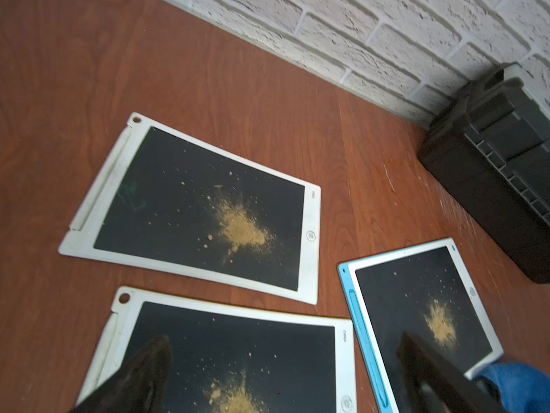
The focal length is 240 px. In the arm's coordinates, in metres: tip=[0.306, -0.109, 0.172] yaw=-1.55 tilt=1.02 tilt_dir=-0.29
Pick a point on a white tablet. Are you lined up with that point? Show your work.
White tablet: pixel (231, 340)
Where the gripper would land, going straight down: (212, 340)
Error right in the picture ≈ 0.018 m
Error up in the picture ≈ 0.000 m
Picture right, in the arm's axes = (cos(yaw), sin(yaw)) = (cos(-1.55), sin(-1.55)) = (0.021, -1.000)
Picture up, in the arm's axes = (-sin(yaw), cos(yaw)) = (1.000, 0.021)
Move = error right × picture right + error up × picture up = 0.018 × (0.021, -1.000) + 0.000 × (1.000, 0.021) = (0.000, -0.018) m
Goal = tip + move = (0.306, -0.109) + (0.000, -0.018) = (0.306, -0.127) m
Length of the move = √(0.000² + (-0.018)²) = 0.018 m
Lined up (within 0.02 m)? 0.018 < 0.02, so yes
